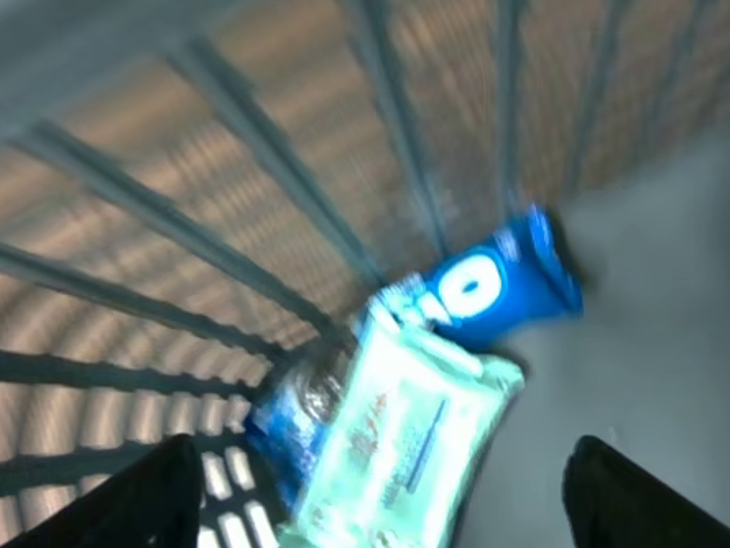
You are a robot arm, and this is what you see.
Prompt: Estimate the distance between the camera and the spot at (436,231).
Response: ~241mm

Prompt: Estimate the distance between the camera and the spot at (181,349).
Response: ~223mm

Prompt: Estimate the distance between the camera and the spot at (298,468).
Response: ~270mm

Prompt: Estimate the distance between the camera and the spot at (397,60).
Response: ~136mm

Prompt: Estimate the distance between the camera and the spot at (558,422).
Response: ~277mm

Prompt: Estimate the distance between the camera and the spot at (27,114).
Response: ~105mm

